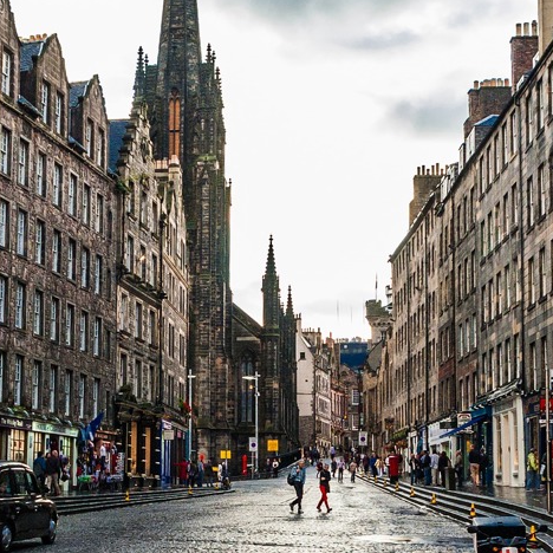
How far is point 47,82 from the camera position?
53.1 meters

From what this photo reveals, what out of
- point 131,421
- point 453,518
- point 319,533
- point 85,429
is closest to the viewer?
point 319,533

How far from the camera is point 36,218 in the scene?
166 feet

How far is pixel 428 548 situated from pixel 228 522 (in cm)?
952

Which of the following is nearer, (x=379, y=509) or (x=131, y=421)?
(x=379, y=509)

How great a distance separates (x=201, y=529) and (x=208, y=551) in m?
6.48

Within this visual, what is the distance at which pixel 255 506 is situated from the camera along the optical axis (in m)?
42.4

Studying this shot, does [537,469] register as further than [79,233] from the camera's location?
No

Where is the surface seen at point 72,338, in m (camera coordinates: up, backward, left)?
(-2.64, -54.83, 8.67)

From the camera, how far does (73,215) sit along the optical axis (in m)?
55.5

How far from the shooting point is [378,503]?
146 ft

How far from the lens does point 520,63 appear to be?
56.5 m

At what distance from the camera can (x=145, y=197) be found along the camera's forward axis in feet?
224

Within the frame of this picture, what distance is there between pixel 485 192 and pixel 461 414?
12164 mm

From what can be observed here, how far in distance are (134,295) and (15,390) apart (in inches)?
718

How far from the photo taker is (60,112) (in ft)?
179

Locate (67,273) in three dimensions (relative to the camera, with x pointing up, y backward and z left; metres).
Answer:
(0.13, -54.51, 8.83)

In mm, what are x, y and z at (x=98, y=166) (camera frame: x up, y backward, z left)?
(5088, -59168, 8186)

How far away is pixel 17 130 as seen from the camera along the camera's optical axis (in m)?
49.0

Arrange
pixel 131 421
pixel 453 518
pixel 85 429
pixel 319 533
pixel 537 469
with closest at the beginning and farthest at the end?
pixel 319 533
pixel 453 518
pixel 537 469
pixel 85 429
pixel 131 421

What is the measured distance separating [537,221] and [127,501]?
17.7 meters

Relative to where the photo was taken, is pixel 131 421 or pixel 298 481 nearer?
pixel 298 481

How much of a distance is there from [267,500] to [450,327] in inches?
981
